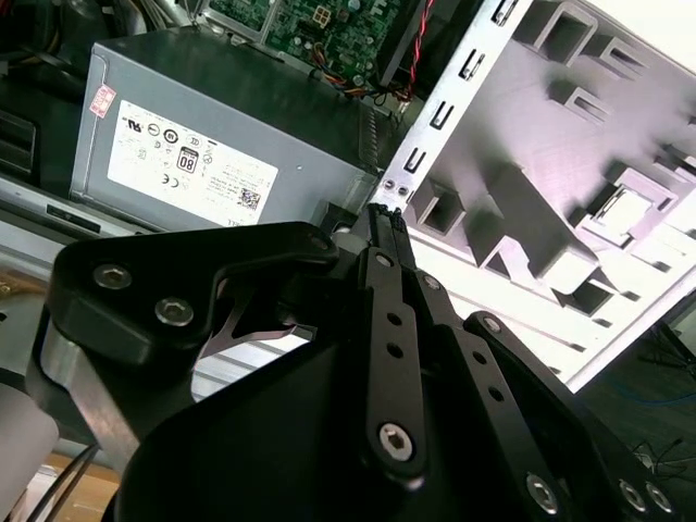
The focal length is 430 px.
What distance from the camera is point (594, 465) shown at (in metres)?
0.080

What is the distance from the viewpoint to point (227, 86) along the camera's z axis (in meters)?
0.216

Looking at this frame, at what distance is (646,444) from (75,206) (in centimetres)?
235.8

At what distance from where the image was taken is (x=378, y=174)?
21.3 cm

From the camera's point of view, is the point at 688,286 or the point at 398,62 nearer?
the point at 398,62

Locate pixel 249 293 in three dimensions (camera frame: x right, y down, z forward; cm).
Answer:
(-2.4, 0.8, 10.6)

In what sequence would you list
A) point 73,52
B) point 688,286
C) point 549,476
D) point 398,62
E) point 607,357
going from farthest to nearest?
point 607,357 > point 688,286 > point 73,52 > point 398,62 > point 549,476

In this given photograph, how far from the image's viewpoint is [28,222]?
0.719 ft

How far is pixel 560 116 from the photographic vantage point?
339 mm

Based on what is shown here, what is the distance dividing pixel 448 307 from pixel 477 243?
28.1 centimetres

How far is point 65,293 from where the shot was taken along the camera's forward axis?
0.070 metres

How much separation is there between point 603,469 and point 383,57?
0.726 ft

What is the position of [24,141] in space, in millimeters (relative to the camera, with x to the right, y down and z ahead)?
(-159, -58, 210)

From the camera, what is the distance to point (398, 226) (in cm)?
16.5

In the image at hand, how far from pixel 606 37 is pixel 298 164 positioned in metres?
0.246

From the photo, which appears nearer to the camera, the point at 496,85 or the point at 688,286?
the point at 496,85

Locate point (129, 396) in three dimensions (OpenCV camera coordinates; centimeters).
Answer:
(-3.5, 2.2, 6.9)

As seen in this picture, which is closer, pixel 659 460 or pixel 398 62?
pixel 398 62

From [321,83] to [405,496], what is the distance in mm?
316

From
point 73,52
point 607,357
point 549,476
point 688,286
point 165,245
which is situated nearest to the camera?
point 549,476

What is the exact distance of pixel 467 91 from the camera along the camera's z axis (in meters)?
0.174

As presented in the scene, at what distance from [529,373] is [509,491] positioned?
0.145 ft

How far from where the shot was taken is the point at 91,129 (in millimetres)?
202
